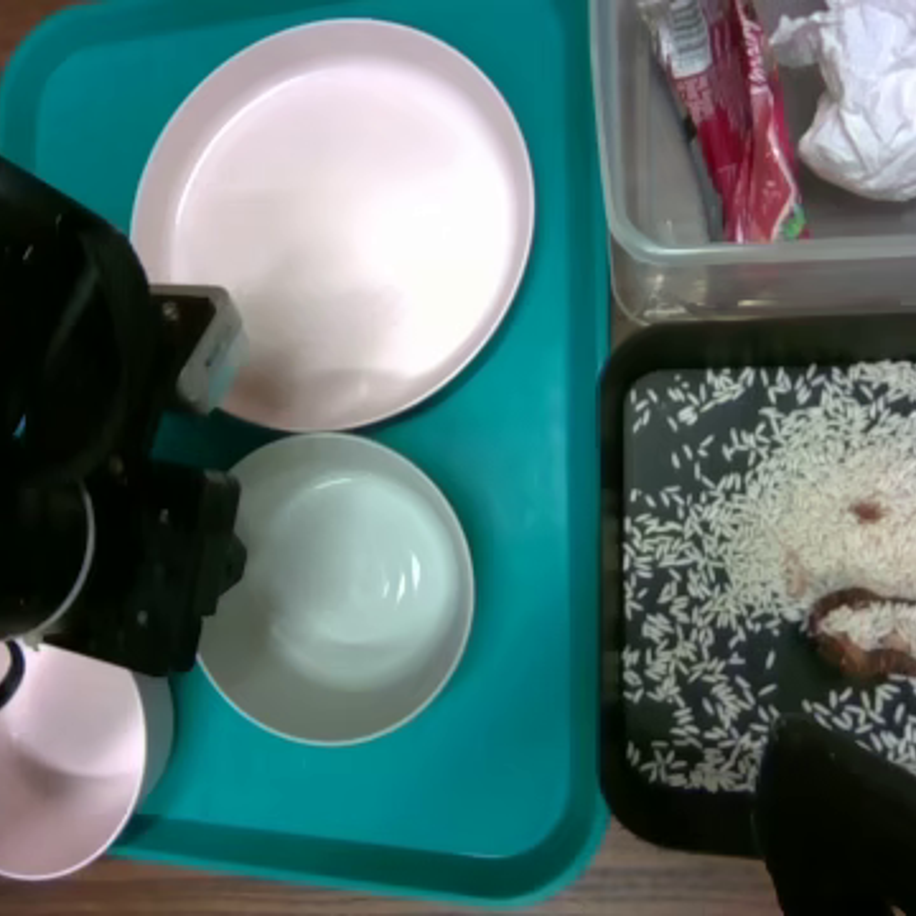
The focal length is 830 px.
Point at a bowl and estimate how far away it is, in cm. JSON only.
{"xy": [334, 637], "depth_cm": 36.3}
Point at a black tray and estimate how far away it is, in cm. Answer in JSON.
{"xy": [695, 823], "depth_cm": 31.5}
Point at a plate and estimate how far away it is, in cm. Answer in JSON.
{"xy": [334, 199], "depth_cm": 38.0}
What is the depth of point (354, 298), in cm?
37.3
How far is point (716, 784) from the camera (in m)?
0.318
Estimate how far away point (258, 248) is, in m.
0.388
